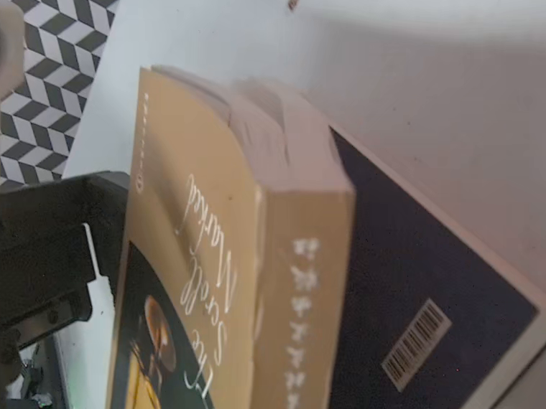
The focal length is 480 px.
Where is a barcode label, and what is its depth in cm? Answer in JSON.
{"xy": [420, 337], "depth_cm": 14.4}
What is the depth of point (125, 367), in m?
0.166
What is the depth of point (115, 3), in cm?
53.4
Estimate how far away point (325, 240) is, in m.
0.074
